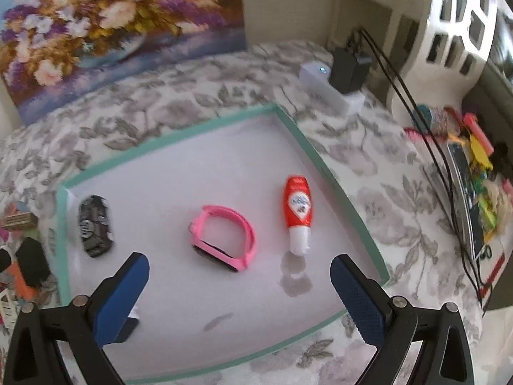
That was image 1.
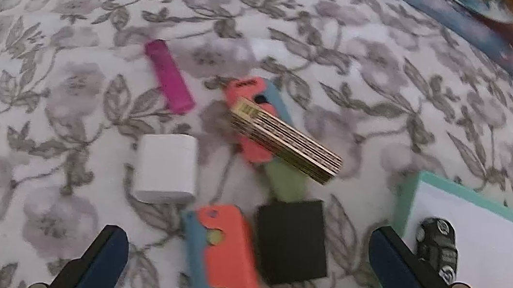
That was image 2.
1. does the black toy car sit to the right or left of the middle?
right
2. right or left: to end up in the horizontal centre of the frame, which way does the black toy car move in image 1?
right
